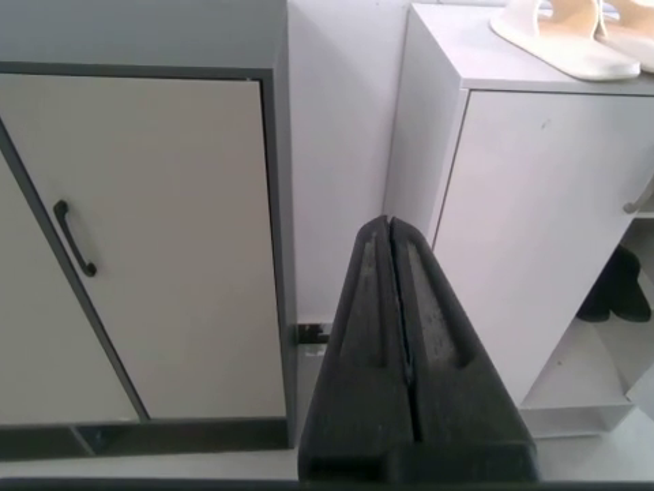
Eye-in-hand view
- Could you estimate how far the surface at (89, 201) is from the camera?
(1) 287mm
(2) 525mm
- 2
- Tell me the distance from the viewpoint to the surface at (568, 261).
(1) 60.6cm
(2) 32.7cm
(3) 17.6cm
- 1
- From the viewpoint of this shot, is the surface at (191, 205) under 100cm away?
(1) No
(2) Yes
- 2
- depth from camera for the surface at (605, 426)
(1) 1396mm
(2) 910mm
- 2
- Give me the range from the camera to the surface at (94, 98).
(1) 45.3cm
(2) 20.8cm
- 1
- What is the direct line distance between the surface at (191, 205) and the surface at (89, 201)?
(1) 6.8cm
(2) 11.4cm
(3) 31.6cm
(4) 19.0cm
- 2
